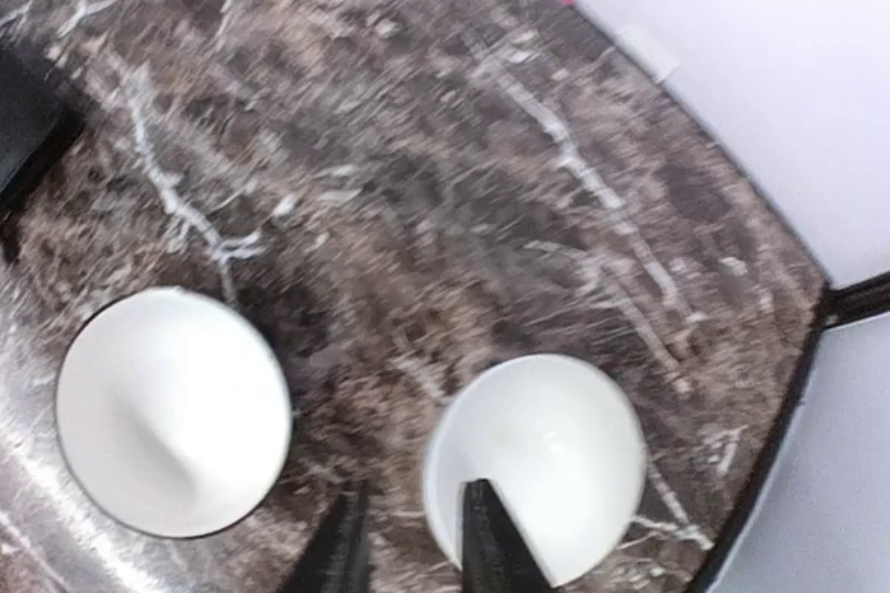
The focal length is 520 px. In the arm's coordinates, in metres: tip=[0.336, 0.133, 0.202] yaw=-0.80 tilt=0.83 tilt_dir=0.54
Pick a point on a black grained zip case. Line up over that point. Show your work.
Black grained zip case: pixel (9, 127)
Spot straight below the gripper: (331, 450)
Offset right in the picture ≈ -0.220 m
Offset up in the picture ≈ 0.169 m
Picture right, in the arm's axes = (cos(yaw), sin(yaw)) = (cos(-0.80), sin(-0.80)) = (0.697, -0.717)
Picture up, in the arm's axes = (-sin(yaw), cos(yaw)) = (0.717, 0.697)
Move = offset right × picture right + offset up × picture up = -0.220 × (0.697, -0.717) + 0.169 × (0.717, 0.697) = (-0.032, 0.276) m
Goal = tip + move = (0.336, 0.133) + (-0.032, 0.276) = (0.304, 0.409) m
Length of the move = √((-0.032)² + 0.276²) = 0.278 m
Lined up before moving (within 0.02 m)? 0.278 ≥ 0.02, so no
